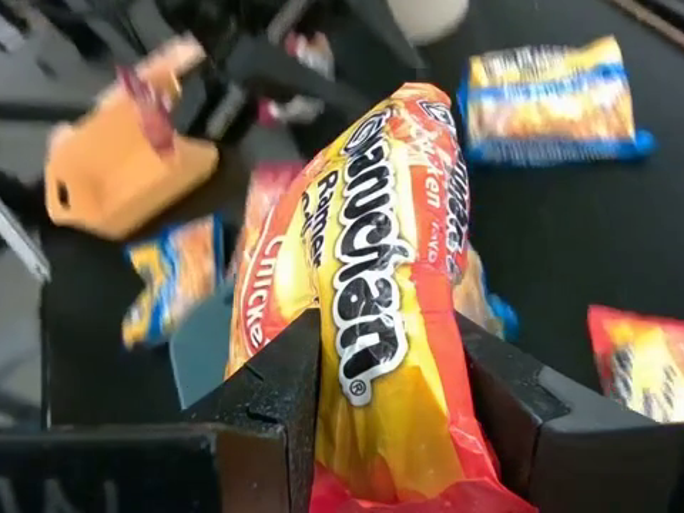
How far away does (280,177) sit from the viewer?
1.525ft

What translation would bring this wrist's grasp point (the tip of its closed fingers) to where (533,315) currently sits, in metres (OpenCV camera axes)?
(0.132, 0.026, 0.238)

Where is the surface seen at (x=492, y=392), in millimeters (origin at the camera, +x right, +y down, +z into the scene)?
(23, 21, 72)

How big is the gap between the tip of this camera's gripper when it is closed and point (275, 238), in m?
0.043

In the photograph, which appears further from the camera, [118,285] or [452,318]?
[118,285]

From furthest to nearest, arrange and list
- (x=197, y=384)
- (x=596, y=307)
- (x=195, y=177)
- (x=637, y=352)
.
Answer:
(x=195, y=177)
(x=197, y=384)
(x=596, y=307)
(x=637, y=352)

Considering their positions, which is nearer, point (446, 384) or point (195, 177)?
point (446, 384)

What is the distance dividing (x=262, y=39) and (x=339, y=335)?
0.188m

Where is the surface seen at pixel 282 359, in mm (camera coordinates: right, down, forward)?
(-10, 17, 78)

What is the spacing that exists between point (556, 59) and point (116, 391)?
20.93 inches

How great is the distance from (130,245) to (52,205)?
0.096 meters

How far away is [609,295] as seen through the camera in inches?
13.03

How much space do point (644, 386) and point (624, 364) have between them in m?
0.017

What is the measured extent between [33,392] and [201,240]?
28.4 cm

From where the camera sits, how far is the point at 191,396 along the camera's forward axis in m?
0.353

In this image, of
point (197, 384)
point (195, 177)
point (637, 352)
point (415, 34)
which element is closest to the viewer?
point (637, 352)

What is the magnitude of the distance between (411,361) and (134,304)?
1.695ft

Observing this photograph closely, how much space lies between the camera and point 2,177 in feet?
2.015

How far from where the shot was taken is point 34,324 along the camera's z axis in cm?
59.4

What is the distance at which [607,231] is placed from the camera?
1.146 feet

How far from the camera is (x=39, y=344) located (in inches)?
22.58

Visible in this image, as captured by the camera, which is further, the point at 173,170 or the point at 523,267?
the point at 173,170

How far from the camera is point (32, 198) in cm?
65.0

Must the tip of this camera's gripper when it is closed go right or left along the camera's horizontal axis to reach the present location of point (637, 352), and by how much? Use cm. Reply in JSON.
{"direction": "right", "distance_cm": 17.1}

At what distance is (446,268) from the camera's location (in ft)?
0.297

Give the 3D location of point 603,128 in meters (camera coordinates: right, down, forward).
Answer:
(0.200, -0.097, 0.351)

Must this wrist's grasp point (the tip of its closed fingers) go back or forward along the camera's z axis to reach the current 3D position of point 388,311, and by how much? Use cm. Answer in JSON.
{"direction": "back", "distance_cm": 2.6}
